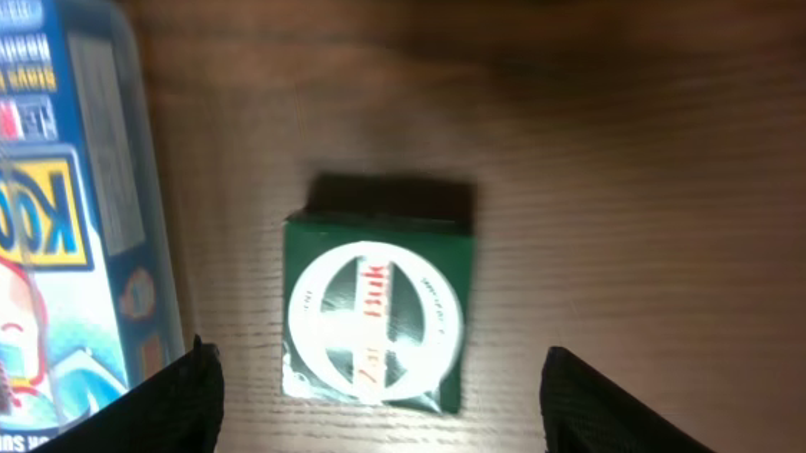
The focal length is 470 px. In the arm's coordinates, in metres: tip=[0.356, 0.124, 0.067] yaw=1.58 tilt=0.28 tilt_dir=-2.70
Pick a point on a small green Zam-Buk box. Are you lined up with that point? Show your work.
Small green Zam-Buk box: at (377, 270)
Going straight down, the gripper lands at: (402, 292)
Offset right in the picture ≈ -0.008 m
Offset up in the picture ≈ 0.007 m
Picture right, in the arm's axes = (cos(yaw), sin(yaw)) = (cos(1.58), sin(1.58)) = (-0.009, 1.000)
Picture up, in the arm's axes = (-sin(yaw), cos(yaw)) = (-1.000, -0.009)
Move = offset right * picture right + offset up * picture up = -0.008 * (-0.009, 1.000) + 0.007 * (-1.000, -0.009) = (-0.007, -0.008) m
Target = tip + move = (0.356, 0.124) + (-0.007, -0.008) = (0.349, 0.116) m
Length of the move = sqrt((-0.007)^2 + (-0.008)^2) = 0.011 m
Lined up (within 0.02 m)? 0.011 < 0.02, so yes
